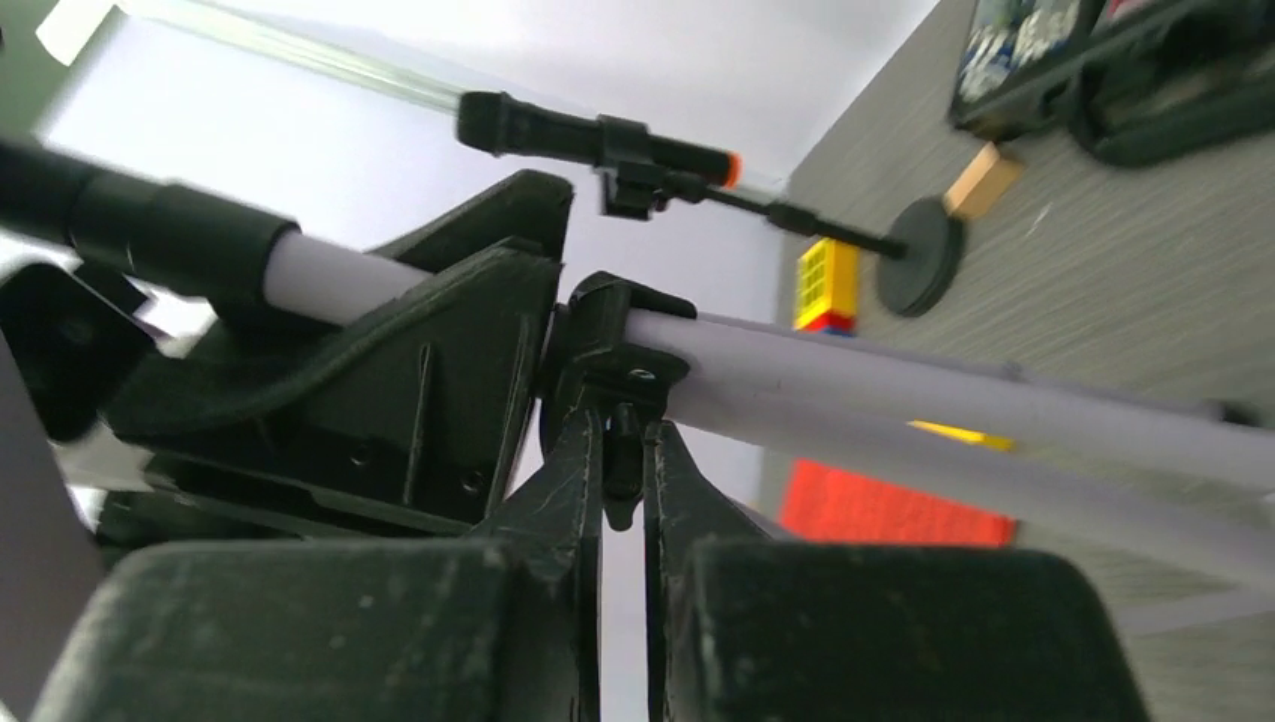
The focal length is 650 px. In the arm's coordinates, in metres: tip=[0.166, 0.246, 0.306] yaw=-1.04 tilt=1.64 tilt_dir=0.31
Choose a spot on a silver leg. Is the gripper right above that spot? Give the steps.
Silver leg: at (902, 414)
Spot straight below the gripper: (627, 436)
Offset right in the picture ≈ 0.022 m
Offset up in the picture ≈ 0.006 m
Picture right, in the arm's axes = (cos(yaw), sin(yaw)) = (cos(-1.04), sin(-1.04)) = (0.506, -0.862)
Picture up, in the arm's axes = (-sin(yaw), cos(yaw)) = (0.862, 0.506)
Move = offset right · picture right + offset up · picture up = 0.022 · (0.506, -0.862) + 0.006 · (0.862, 0.506) = (0.016, -0.016) m
New position = tip + move = (0.166, 0.246) + (0.016, -0.016) = (0.182, 0.230) m
Length of the move = √(0.016² + (-0.016)²) = 0.023 m
Lined up (within 0.02 m)? 0.023 ≥ 0.02, so no
